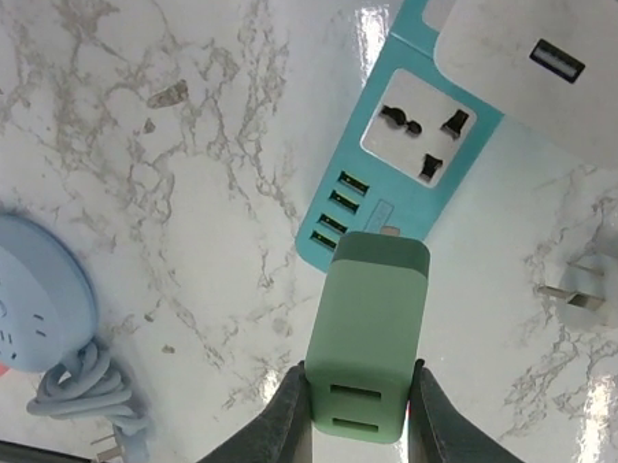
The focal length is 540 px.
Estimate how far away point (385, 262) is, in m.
0.14
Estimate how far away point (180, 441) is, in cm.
40.8
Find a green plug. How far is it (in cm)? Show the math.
Position in the image: (370, 310)
Endpoints: (347, 436), (382, 236)
Apparent span = √((382 - 347)² + (436 - 236)²) = 203 px
Real span ≈ 5.4 cm
Distance = focal length · real span / apparent span = 540 · 5.4 / 203 = 14.4 cm
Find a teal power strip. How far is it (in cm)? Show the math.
Position in the image: (367, 193)
Endpoints: (358, 103), (476, 158)
Apparent span = √((476 - 358)² + (158 - 103)²) = 130 px
Real span ≈ 4.8 cm
Distance = focal length · real span / apparent span = 540 · 4.8 / 130 = 19.9 cm
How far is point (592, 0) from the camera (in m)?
0.12
